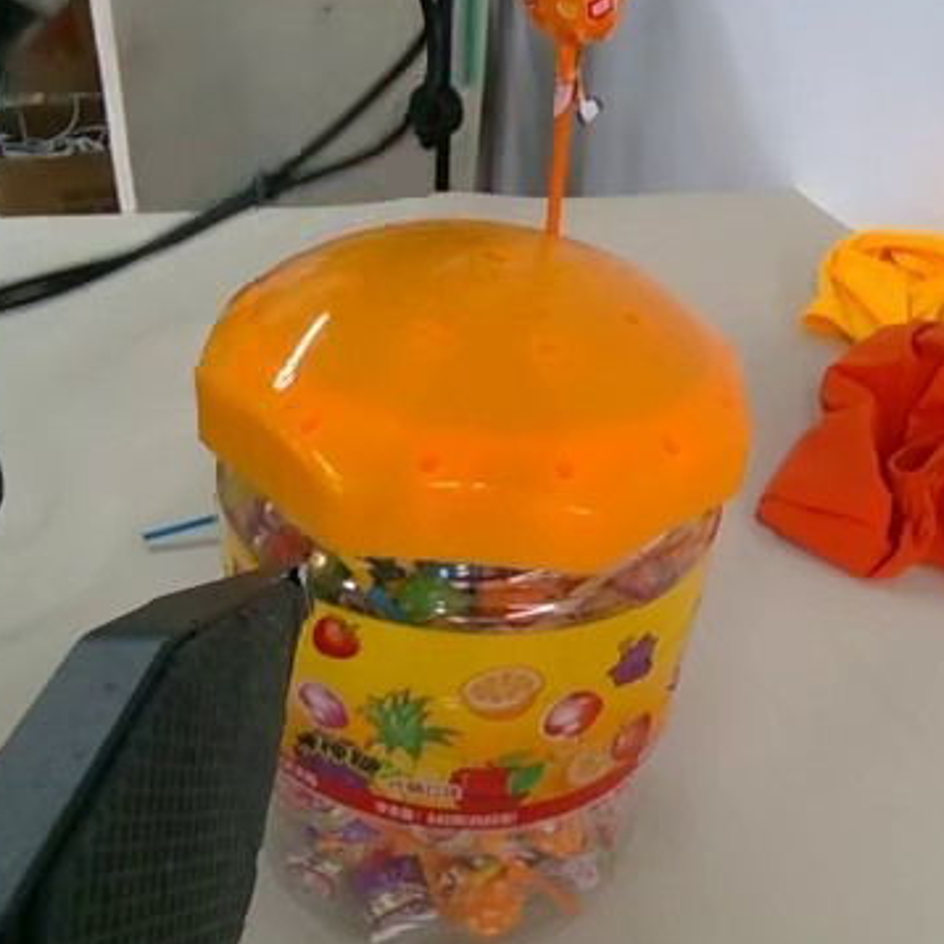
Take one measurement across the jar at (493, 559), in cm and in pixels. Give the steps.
Actual size ≈ 22.5 cm
Opposite edges: (443, 221), (548, 920)
Size in the image = √((548 − 443)² + (920 − 221)²) = 707 px
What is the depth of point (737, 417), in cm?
26.2
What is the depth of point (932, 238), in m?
0.803
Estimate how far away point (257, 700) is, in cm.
8.8
